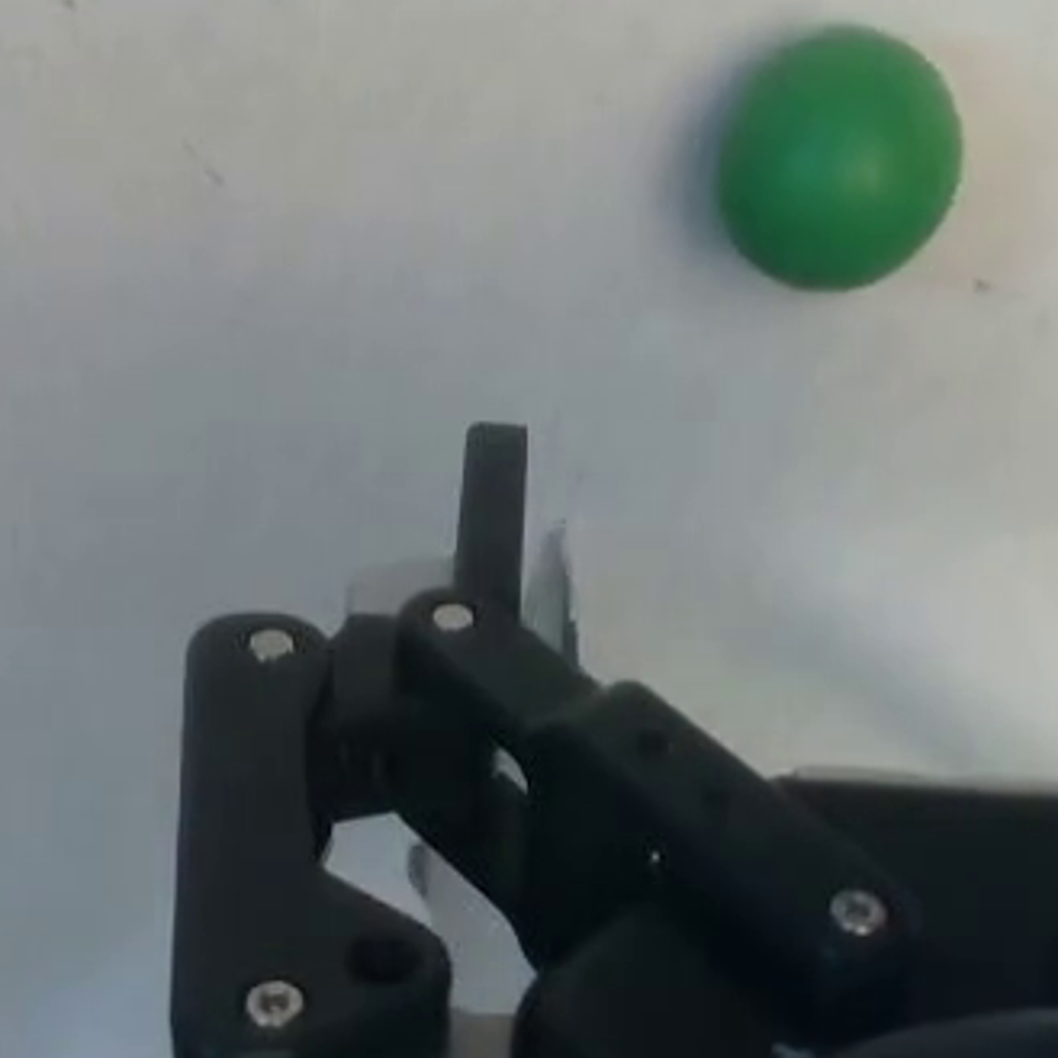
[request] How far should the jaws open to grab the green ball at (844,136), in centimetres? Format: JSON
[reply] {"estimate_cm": 4.0}
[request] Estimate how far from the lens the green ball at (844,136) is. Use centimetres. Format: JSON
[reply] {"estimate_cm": 32.4}
